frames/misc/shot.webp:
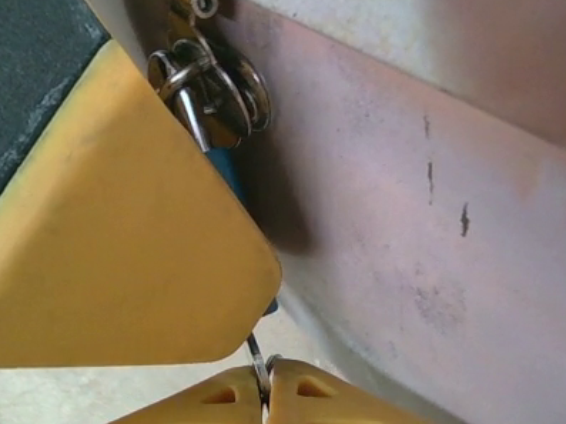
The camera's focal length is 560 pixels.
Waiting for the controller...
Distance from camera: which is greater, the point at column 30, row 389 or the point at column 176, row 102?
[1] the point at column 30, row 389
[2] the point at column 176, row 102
1

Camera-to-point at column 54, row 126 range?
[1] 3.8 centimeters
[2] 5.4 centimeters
2

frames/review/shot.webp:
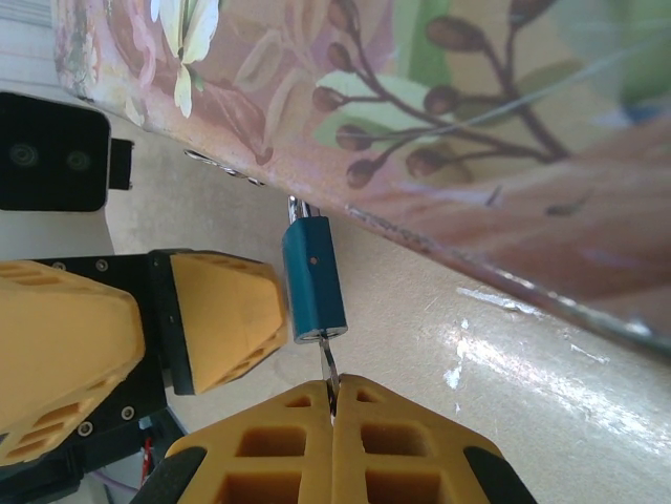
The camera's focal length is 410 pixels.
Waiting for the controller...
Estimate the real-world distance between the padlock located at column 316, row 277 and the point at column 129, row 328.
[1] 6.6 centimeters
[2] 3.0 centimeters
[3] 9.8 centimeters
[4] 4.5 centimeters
4

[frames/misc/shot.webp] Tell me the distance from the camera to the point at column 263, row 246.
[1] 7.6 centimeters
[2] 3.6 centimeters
1

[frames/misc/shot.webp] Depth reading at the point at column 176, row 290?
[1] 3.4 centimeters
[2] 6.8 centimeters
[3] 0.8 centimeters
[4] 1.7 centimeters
2

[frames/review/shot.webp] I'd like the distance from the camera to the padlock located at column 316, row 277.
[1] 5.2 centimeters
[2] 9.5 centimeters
2

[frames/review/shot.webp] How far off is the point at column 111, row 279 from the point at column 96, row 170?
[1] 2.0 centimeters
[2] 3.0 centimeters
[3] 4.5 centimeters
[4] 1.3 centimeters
3

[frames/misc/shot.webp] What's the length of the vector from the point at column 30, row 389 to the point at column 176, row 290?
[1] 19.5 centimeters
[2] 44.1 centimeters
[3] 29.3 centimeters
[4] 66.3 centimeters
1

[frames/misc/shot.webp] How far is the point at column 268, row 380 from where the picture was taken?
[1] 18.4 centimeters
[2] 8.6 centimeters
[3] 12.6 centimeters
2

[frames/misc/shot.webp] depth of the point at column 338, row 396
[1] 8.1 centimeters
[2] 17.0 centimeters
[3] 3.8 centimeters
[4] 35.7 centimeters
1

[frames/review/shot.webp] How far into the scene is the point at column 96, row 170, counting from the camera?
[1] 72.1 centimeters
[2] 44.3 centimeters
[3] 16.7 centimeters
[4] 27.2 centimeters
3

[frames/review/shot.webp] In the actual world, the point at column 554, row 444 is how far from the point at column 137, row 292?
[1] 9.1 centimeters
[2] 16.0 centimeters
2

